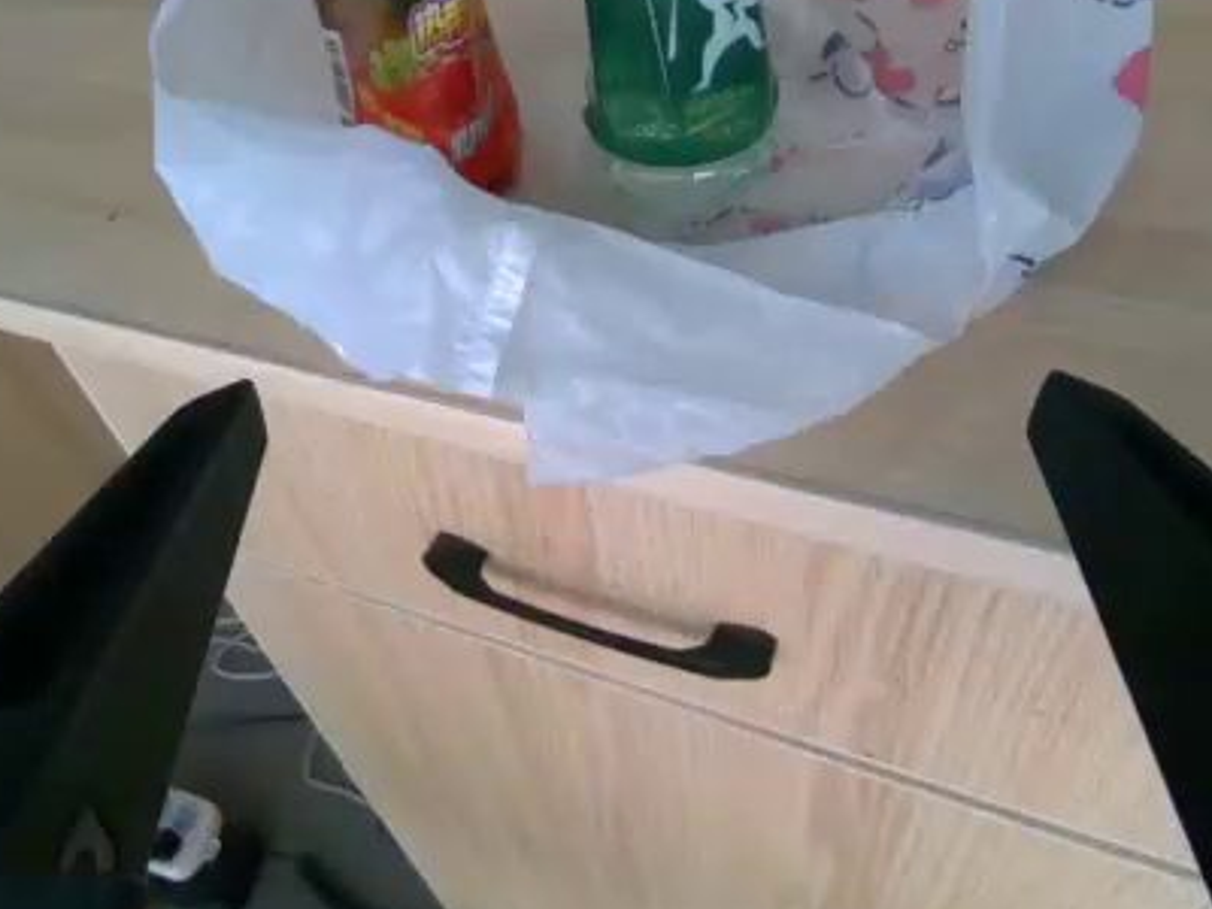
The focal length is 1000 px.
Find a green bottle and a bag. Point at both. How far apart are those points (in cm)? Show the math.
Green bottle: at (683, 74), depth ≈ 31.3 cm
Bag: at (722, 359), depth ≈ 24.3 cm
Difference in the image plane ≈ 9.7 cm
Depth difference = 31.3 − 24.3 = 7.0 cm
Total distance = √(difference in the image plane² + depth difference²) = √(9.7² + 7.0²) = 12.0 cm
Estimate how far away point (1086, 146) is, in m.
0.275
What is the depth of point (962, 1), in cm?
38.2
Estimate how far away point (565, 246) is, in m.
0.230
